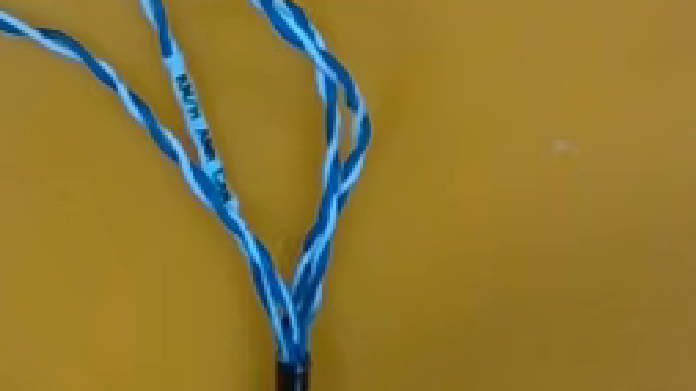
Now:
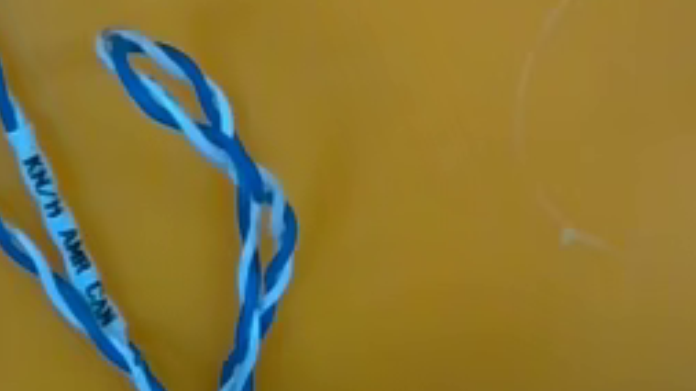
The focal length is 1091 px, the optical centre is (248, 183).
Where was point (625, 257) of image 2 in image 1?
[601, 167]
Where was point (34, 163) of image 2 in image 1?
[182, 80]
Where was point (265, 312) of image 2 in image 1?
[341, 195]
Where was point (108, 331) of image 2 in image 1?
[227, 206]
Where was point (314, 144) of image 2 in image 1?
[383, 75]
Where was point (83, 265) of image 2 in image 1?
[211, 156]
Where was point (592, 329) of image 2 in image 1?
[576, 220]
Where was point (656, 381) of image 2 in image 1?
[621, 261]
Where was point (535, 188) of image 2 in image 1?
[538, 113]
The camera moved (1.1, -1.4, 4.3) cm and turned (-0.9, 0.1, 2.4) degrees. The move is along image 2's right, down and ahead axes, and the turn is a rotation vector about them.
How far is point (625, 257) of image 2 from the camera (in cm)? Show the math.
In image 1: (601, 167)
Lens distortion: small
With the camera's turn undone = (601, 167) rotated by (0.9, -0.1, -2.4) degrees = (598, 135)
Shift in y = 135 − 257 = -122 px
Pixels from centre = 135 − 183 = -48 px
Depth = (focal length × move down − pixels from centre × move ahead) / shift = (1091 × (-1.4) − (-48) × 4.3) / (-122) = (-1527.4 − (-206.4)) / (-122) = -1321 / (-122) = 10.8 cm
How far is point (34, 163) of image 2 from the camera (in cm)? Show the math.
In image 1: (182, 80)
Lens distortion: small
With the camera's turn undone = (182, 80) rotated by (0.9, -0.1, -2.4) degrees = (175, 66)
Shift in x = 175 − 34 = 141 px
Pixels from centre = 175 − 248 = -73 px
Depth = (focal length × move right − pixels from centre × move ahead) / shift = (1091 × 1.1 − (-73) × 4.3) / 141 = (1200.1 − (-313.9)) / 141 = 1514 / 141 = 10.7 cm
